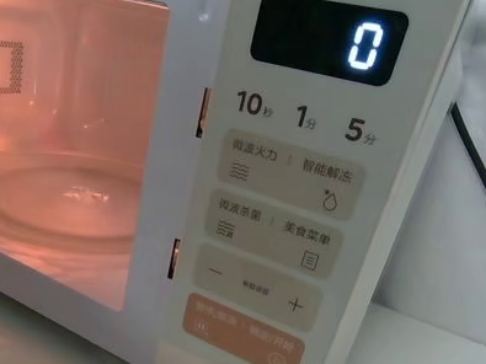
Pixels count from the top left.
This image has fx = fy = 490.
For this image, determine the depth of the display at [336, 39]. No need to be exact. Roughly 17 centimeters.
How long is the display at [336, 39] physically? No need to be exact. Roughly 5 centimeters.
